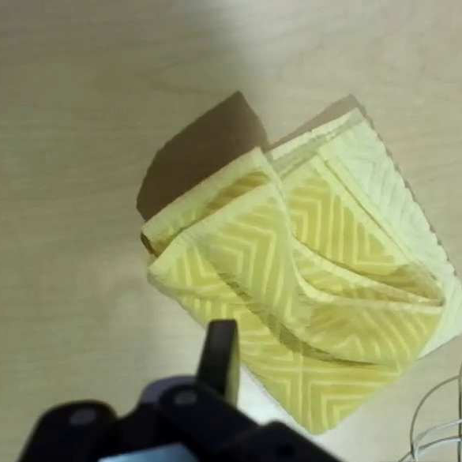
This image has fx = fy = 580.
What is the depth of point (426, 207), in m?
0.477
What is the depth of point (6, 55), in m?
0.400
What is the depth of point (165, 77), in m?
0.421
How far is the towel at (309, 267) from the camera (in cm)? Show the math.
Physical size: about 20.8 cm
Edges: (231, 162), (393, 380)
Apparent size = sqrt((393 - 231)^2 + (380 - 162)^2) = 272 px
Distance = focal length * physical size / apparent size = 580 * 20.8 / 272 = 44.4 cm
